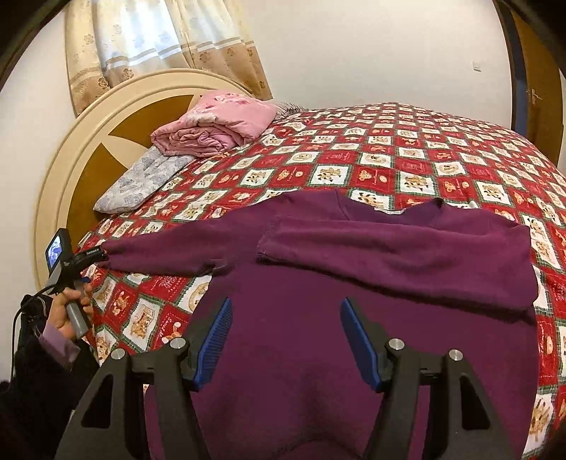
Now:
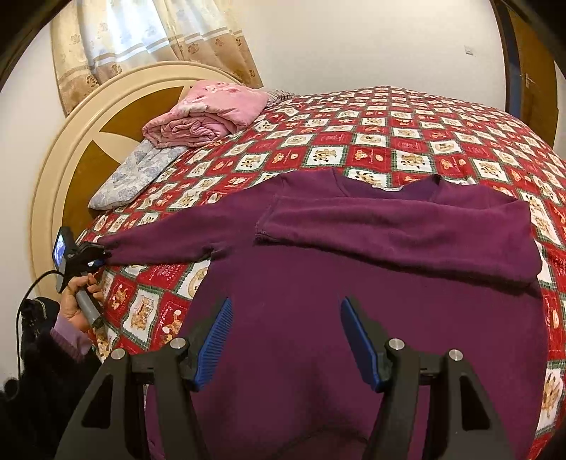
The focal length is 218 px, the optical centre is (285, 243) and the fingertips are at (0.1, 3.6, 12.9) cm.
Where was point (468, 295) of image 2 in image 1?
[463, 322]
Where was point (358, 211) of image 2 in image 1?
[359, 234]
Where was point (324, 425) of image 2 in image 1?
[319, 433]
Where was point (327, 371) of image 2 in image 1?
[323, 384]
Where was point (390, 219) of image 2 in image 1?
[389, 244]
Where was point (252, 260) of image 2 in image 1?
[252, 278]
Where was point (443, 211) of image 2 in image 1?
[442, 237]
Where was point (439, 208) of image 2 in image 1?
[438, 234]
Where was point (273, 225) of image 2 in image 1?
[275, 244]
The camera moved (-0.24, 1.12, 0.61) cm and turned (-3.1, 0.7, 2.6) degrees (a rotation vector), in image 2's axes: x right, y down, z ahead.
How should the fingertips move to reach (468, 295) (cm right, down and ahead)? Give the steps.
Same point in image 1: (463, 322)
Lens distortion: too large to triangulate
Depth by eye ≈ 15.9 cm
Right of the camera ≈ 18.7 cm
Down from the camera ≈ 5.3 cm
Offset = (right, down, depth) − fingertips = (18.7, 5.3, 15.9) − (0.1, 3.6, 12.9) = (18.6, 1.7, 3.0) cm
Between the fingers? no
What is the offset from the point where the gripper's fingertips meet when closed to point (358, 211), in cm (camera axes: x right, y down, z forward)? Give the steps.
Same point in image 1: (359, 234)
Lens distortion: small
Without the rotation = (359, 234) rotated by (3.1, -0.7, -2.6) degrees = (356, 219)
Disparity in y = 219 − 211 = 8 px, too small to triangulate
Depth by eye ≈ 26.5 cm
Right of the camera ≈ 9.4 cm
Down from the camera ≈ -4.1 cm
Offset = (right, down, depth) − fingertips = (9.4, -4.1, 26.5) − (0.1, 3.6, 12.9) = (9.3, -7.7, 13.6) cm
Between the fingers? no
